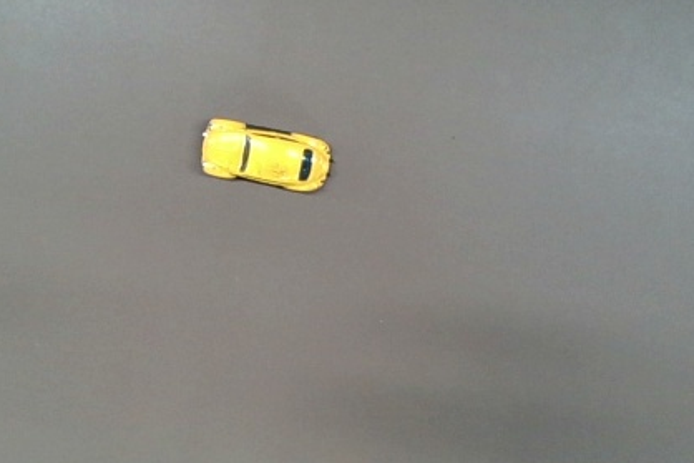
Looking at the picture, what's the actual width of the yellow beetle car @ (x=283, y=160)? (in cm) Use a full sentence. From the image, the width of the yellow beetle car @ (x=283, y=160) is estimated at 4.3 centimetres.
How far into the scene is the yellow beetle car @ (x=283, y=160), counting from the camera? (in cm) Use a full sentence. Looking through the camera, the yellow beetle car @ (x=283, y=160) is about 51.4 centimetres away.
What's the overall length of the yellow beetle car @ (x=283, y=160)? (in cm) Use a full sentence. The true length of the yellow beetle car @ (x=283, y=160), not its pixel size, is 10.4 centimetres.
